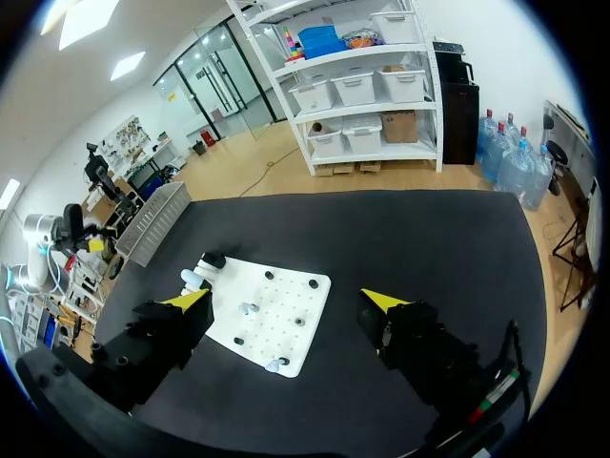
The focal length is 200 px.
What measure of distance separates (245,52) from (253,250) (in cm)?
355.9

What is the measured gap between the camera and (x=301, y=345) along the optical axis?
0.762 feet

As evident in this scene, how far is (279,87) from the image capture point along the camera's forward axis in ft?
4.10

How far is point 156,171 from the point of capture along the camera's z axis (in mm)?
3174

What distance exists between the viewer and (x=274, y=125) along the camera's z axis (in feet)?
10.78

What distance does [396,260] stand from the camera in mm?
266

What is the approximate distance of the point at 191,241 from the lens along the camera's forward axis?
1.647ft

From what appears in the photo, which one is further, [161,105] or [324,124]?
[161,105]

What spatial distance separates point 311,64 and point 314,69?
485mm

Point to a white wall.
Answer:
(491, 57)

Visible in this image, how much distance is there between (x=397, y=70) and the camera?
0.87m

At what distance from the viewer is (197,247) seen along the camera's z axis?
472 millimetres

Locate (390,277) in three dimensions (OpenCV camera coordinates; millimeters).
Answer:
(137, 77, 254)

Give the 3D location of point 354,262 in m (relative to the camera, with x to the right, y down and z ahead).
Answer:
(0.093, 0.061, 0.294)

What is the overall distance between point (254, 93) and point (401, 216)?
142.74 inches

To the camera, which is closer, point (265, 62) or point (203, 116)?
point (265, 62)

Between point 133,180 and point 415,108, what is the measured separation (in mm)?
4144

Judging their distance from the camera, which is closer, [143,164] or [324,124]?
[324,124]
